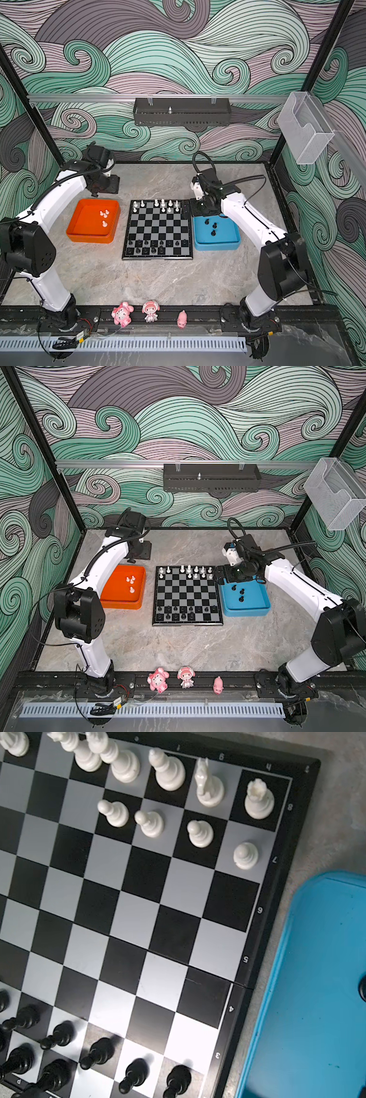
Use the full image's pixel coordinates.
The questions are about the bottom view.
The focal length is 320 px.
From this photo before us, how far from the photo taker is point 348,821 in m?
0.207

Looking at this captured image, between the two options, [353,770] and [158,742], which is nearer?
[353,770]

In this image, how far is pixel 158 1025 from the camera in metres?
0.230

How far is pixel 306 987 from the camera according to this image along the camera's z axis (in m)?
0.212

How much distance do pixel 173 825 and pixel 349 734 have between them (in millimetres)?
126

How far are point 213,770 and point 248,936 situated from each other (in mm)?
106

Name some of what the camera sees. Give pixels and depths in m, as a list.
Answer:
- board (105,918): 0.242 m

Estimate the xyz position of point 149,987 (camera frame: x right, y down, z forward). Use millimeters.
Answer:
(-23, 49, 232)

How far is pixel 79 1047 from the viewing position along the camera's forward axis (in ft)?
0.818

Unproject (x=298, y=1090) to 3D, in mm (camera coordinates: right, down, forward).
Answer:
(79, 112, 215)

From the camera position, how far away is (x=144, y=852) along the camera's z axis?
9.12 inches

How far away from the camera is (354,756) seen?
0.205 meters

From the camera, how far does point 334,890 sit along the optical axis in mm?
206

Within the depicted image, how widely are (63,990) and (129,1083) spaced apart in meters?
0.084

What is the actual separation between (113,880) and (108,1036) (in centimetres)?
10.8

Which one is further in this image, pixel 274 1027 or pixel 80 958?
pixel 80 958

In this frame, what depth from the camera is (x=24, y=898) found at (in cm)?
26.3

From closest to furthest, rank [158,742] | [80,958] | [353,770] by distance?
[353,770] < [158,742] < [80,958]
